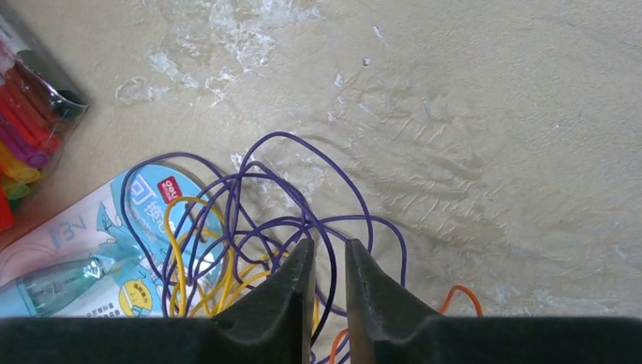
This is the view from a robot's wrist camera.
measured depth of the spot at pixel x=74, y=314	23.3 cm.
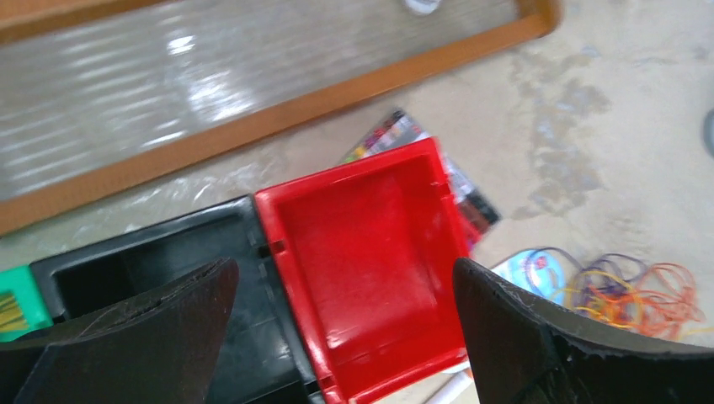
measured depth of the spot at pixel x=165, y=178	28.0 cm.
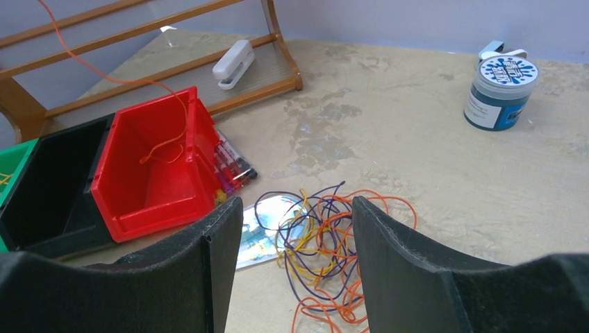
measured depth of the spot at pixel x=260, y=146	44.9 cm.
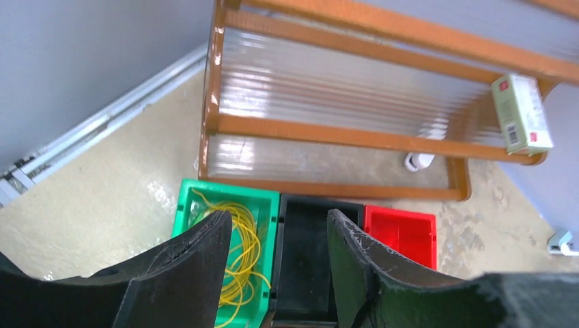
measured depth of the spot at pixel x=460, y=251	55.9 cm.
